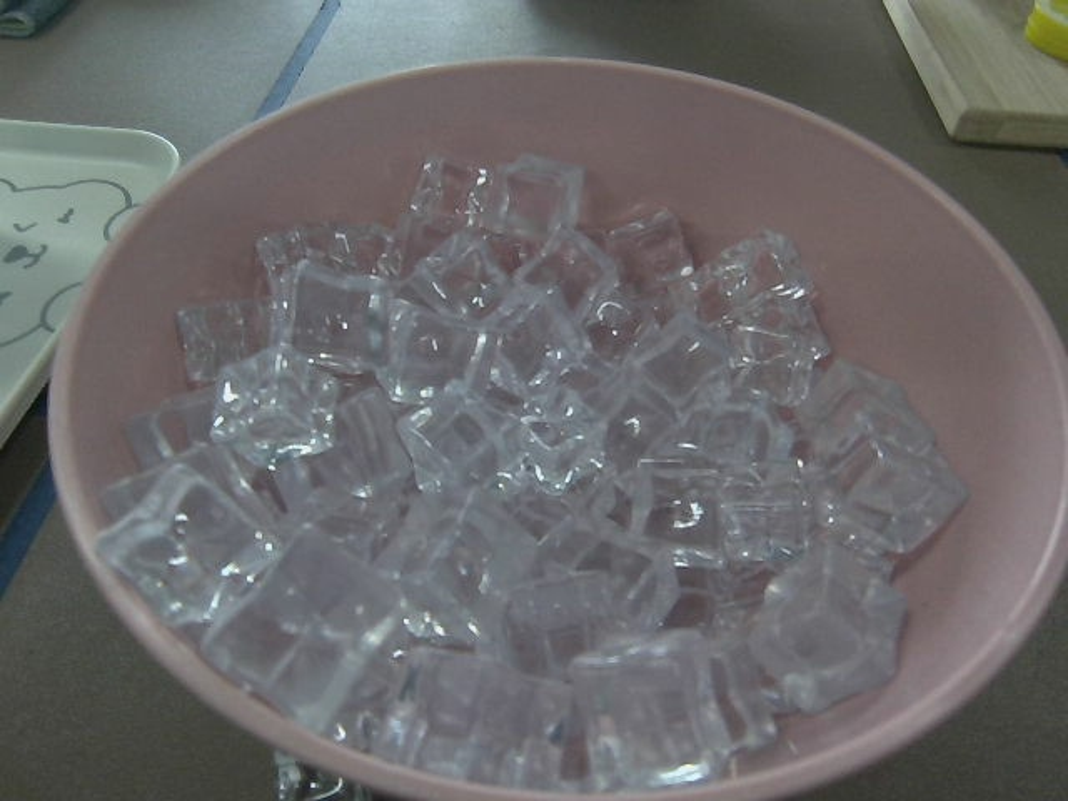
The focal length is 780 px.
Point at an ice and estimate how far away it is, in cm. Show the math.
Pixel: (828, 621)
Edges: (782, 574), (876, 687)
Size in the image = √((876 - 782)² + (687 - 574)²) = 147 px
Actual size ≈ 3.0 cm
Depth = focal length × actual size / size in the image = 780 × 3.0 / 147 = 15.9 cm
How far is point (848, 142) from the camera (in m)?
0.204
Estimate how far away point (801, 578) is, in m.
0.162
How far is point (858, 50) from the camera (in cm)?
44.6
